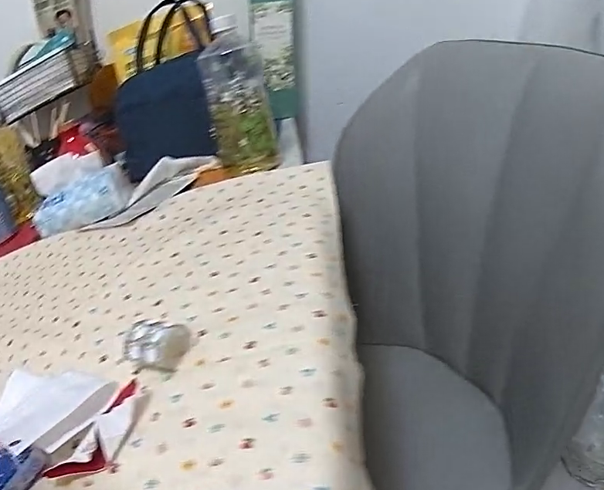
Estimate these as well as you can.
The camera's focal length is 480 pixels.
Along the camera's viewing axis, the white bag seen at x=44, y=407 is 28 cm out.
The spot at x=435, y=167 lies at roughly 62 cm from the camera.
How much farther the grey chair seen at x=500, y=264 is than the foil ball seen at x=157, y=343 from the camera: 23 cm.
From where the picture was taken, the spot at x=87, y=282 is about 49 cm away.
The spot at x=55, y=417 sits 27 cm from the camera.
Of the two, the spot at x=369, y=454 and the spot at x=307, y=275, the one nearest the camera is the spot at x=307, y=275.
